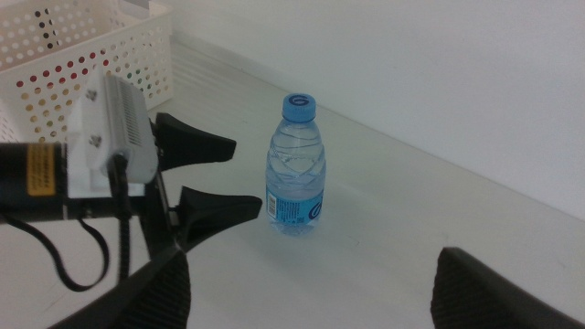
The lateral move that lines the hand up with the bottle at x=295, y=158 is 5 mm to the left.
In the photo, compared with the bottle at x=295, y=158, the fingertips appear lower.
